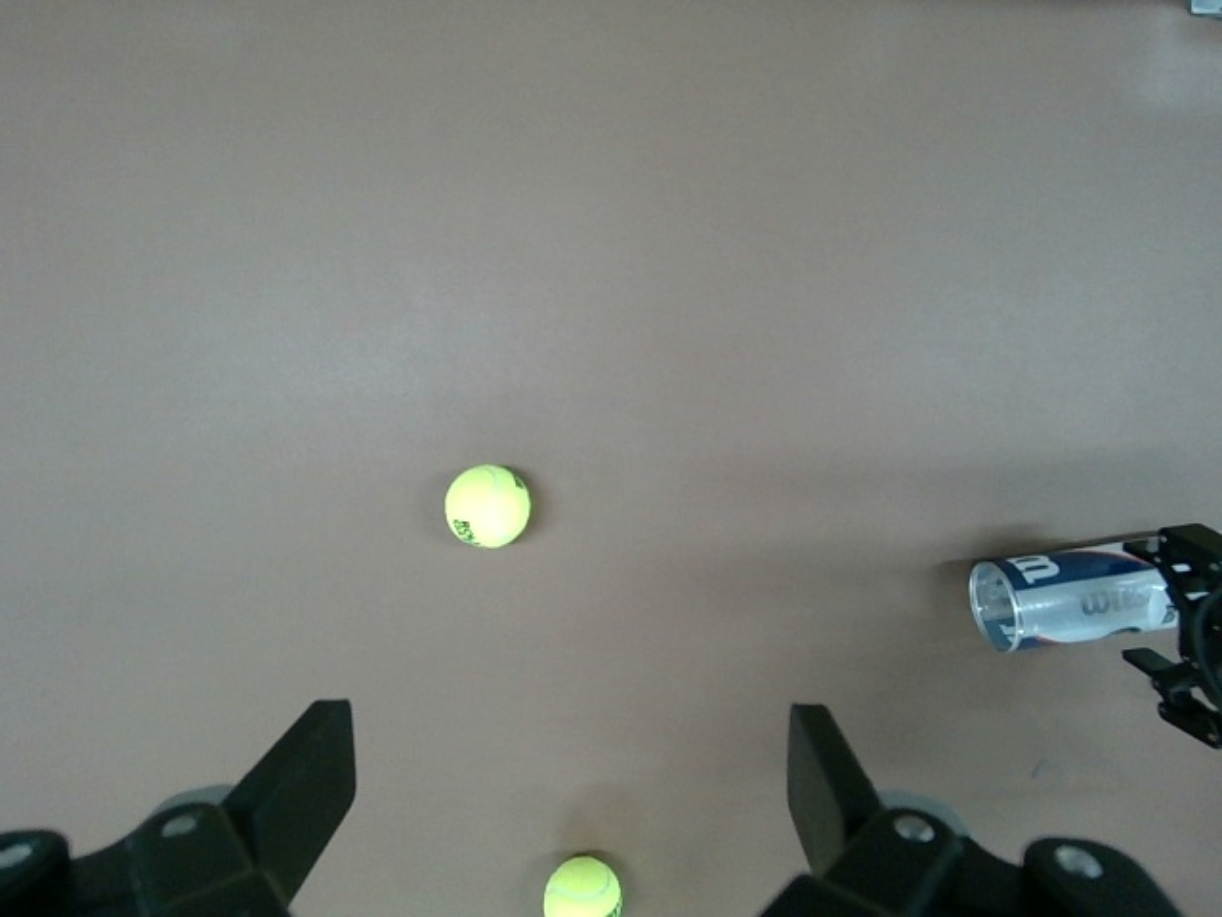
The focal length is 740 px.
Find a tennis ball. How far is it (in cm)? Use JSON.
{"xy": [485, 497], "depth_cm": 58.3}
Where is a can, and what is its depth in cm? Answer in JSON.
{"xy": [1083, 593], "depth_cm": 56.0}
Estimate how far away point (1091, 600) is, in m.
0.56
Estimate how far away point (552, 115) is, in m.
0.61
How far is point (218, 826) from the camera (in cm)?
10.6
